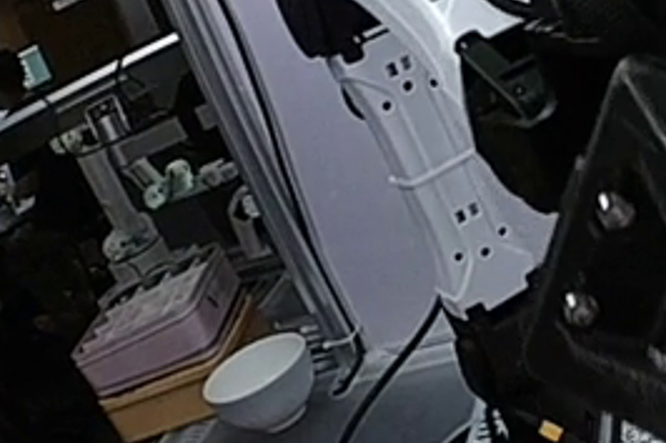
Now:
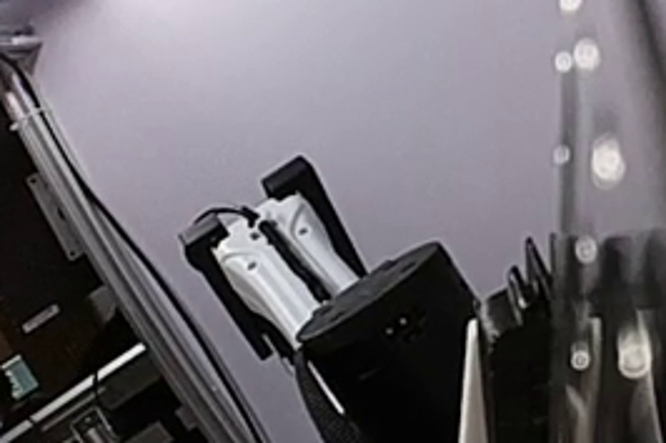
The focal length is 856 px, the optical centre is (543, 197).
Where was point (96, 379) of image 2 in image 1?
[120, 65]
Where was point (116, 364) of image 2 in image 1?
[144, 52]
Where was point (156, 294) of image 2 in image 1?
out of view
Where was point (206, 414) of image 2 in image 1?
[229, 113]
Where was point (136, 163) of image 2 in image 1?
out of view
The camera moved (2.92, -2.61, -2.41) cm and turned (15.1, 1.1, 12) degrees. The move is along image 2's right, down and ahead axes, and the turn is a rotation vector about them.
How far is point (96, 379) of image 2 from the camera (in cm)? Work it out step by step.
In image 1: (120, 65)
Lens distortion: too large to triangulate
Estimated depth ≈ 89.4 cm
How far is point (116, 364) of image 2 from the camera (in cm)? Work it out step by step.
In image 1: (144, 52)
Lens distortion: too large to triangulate
Estimated depth ≈ 89.5 cm
